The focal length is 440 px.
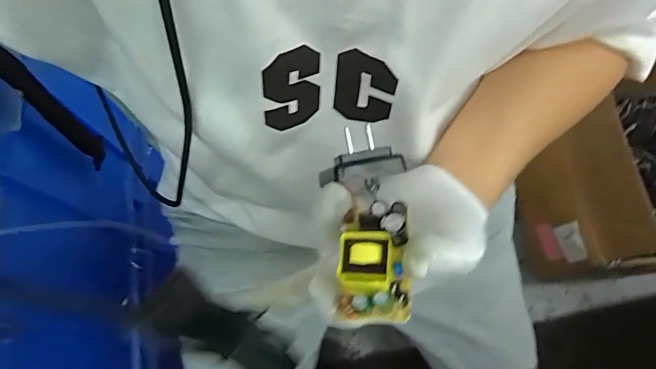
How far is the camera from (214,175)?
401 mm

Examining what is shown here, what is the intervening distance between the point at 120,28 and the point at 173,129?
13.9 cm

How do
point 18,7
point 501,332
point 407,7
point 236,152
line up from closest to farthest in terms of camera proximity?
point 407,7, point 18,7, point 236,152, point 501,332

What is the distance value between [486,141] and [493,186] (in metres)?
0.035

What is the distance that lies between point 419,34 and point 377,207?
0.305 feet

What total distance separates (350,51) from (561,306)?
98.6 cm

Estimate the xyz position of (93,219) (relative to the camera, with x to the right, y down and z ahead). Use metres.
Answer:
(-0.314, 0.047, 0.586)

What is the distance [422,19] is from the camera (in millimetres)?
220

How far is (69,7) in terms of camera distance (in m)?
0.252

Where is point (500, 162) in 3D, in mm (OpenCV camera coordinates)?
(128, -17, 324)

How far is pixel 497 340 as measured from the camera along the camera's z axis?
0.536 metres

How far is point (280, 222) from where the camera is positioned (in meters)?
0.423

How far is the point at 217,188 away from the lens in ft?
1.342

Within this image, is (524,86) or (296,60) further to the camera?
(524,86)

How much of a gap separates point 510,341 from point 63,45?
1.794ft

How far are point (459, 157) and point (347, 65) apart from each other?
12.5 centimetres

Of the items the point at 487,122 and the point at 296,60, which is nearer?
the point at 296,60

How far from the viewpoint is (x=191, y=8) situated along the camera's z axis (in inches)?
8.53

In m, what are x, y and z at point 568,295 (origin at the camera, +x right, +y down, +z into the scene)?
(0.551, 0.255, 1.004)

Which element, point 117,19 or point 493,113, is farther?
point 493,113

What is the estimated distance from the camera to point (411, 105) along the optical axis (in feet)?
0.891

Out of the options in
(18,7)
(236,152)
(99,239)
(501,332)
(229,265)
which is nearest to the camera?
(18,7)

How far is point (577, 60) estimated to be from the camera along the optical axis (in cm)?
33.4
